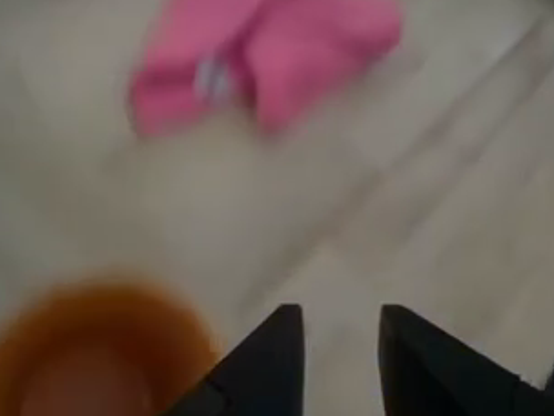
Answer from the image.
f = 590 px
### Depth estimate for the surface at 514,227, please. No need to be exact.
50 centimeters

### From this vantage point, how far off is the surface at 190,356? No need to be exact.
23 centimeters

### Less than 80 centimeters between the lens and the surface at 97,179?
yes

### What is the depth value of the surface at 228,197? No need to be exact.
40 centimeters

### distance the surface at 405,181 and the surface at 190,356
No need to be exact.
28 centimeters

### Please tell me the depth of the surface at 197,166 as seen from the camera. No need to be exact.
40 centimeters

### Which one is more in the foreground, the surface at 405,181 or the surface at 84,132?
the surface at 84,132

### How far from the surface at 228,197 is the surface at 97,179? No need to be exact.
10 centimeters

